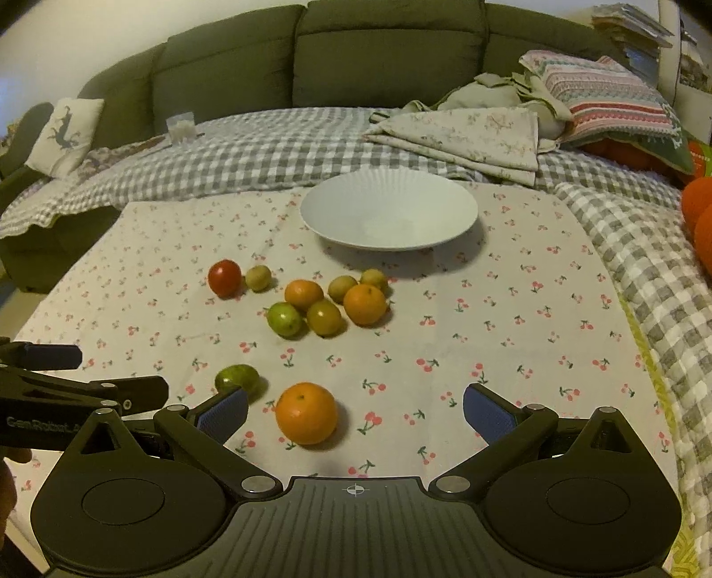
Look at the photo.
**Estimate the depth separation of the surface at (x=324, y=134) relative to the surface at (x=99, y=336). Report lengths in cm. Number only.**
27.0

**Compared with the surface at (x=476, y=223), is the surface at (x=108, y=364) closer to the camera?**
yes

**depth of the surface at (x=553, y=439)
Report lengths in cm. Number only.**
7.6

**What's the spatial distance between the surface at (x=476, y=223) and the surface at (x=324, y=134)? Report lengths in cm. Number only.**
35.4

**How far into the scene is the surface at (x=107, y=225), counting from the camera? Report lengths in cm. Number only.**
59.9

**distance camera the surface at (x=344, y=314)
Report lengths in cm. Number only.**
30.4

